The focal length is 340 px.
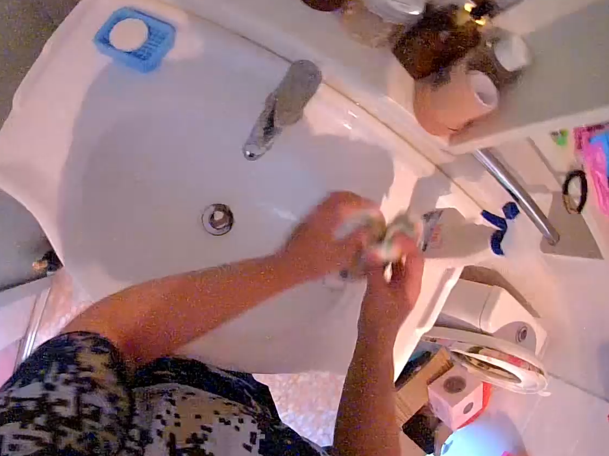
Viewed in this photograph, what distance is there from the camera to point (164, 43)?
17.21 inches

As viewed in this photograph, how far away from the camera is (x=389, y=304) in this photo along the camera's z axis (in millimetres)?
368

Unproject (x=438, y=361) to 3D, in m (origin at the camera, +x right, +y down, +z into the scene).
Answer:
(0.398, 0.370, 0.855)

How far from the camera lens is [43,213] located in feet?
1.255

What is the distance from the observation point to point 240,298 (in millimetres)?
341

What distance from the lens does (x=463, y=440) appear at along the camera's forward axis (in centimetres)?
130.0

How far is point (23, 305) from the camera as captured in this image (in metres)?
0.923

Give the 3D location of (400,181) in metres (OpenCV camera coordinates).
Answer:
(0.167, -0.082, 0.560)

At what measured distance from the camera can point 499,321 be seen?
76.5 cm

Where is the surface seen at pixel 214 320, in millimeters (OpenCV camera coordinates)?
(-90, 94, 323)

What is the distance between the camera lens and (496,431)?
3.963 feet

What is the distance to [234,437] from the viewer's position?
0.663 feet
